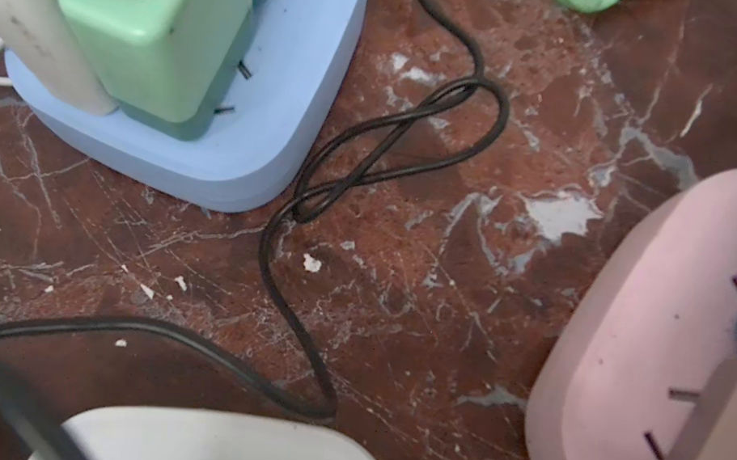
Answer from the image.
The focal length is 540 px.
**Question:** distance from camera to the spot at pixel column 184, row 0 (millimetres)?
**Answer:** About 111 millimetres

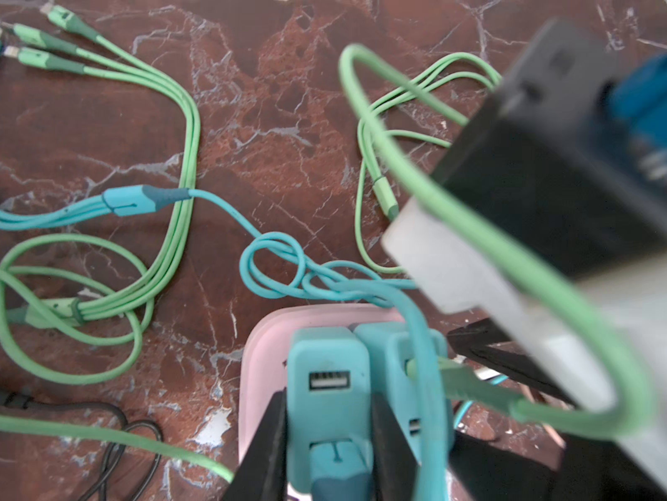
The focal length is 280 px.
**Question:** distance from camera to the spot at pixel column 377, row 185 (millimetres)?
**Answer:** About 189 millimetres

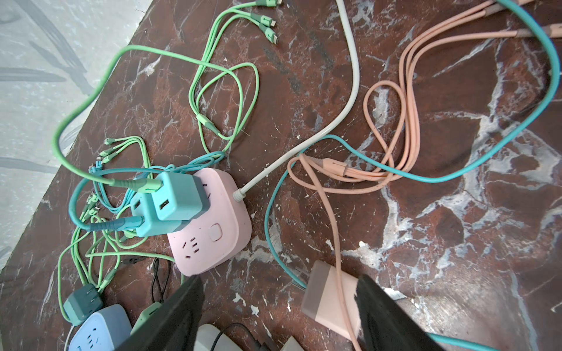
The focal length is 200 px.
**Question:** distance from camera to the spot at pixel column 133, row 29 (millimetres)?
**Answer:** About 404 millimetres

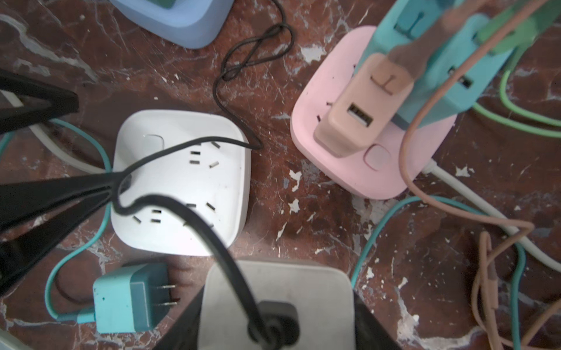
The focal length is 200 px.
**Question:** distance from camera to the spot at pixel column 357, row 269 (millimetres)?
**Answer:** About 162 millimetres

